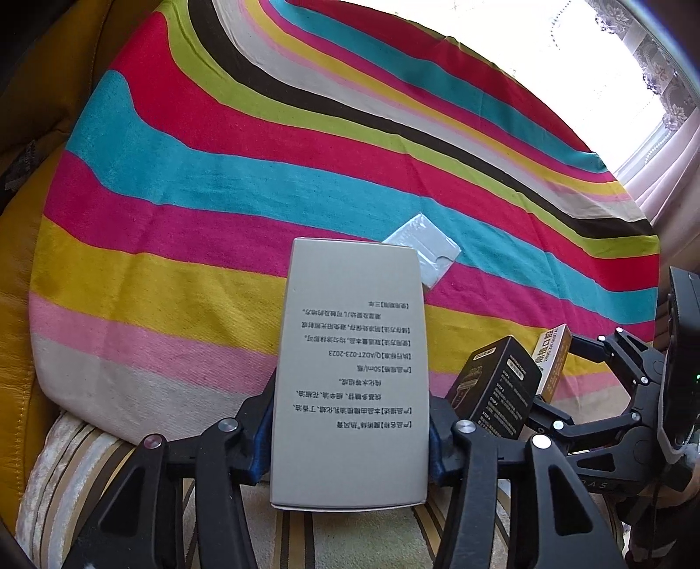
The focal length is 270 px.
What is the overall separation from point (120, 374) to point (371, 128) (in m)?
0.305

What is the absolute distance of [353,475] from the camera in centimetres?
6.9

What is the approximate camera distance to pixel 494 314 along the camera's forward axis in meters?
0.182

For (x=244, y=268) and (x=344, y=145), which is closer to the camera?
(x=244, y=268)

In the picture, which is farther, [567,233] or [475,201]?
[567,233]

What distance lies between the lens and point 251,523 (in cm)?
7.9

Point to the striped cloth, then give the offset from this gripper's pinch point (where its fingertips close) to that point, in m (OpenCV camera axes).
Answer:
(219,197), offset (-0.085, -0.106, 0.028)

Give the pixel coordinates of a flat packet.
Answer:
[424,250]

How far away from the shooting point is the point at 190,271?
0.133 metres

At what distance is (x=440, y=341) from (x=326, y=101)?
28.5 centimetres

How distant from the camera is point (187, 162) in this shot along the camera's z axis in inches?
6.31

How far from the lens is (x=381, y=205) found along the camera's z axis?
0.640ft

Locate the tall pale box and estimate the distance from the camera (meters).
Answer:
[350, 372], 0.081 meters

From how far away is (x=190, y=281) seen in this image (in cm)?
13.1

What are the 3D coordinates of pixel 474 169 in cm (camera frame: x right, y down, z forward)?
(16.3, -16.8, 28.1)

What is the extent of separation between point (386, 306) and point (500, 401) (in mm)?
80

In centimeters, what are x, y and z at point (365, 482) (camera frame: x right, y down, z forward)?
(0.6, 5.4, 6.8)

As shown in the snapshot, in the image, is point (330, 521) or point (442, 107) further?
point (442, 107)

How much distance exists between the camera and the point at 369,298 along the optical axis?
3.57 inches
